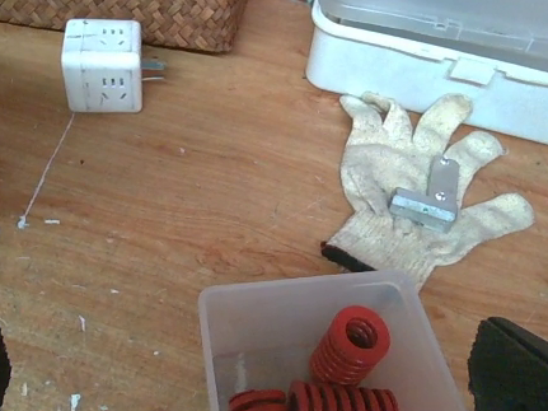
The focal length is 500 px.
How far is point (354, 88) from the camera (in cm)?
43.8
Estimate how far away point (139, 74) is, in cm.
37.2
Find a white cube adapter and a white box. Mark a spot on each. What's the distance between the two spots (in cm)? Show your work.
White cube adapter: at (101, 47), depth ~ 36.5 cm
White box: at (261, 327), depth ~ 26.6 cm
Gap in the image plane ~ 20.9 cm
Depth gap = 36.5 - 26.6 = 9.9 cm
Total distance = sqrt(gap in the image plane**2 + depth gap**2) = sqrt(20.9**2 + 9.9**2) = 23.1 cm
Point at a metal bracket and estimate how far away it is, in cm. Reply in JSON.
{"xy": [434, 210], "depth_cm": 34.7}
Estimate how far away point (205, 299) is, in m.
0.229
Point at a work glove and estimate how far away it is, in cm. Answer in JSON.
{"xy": [388, 157], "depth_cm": 39.8}
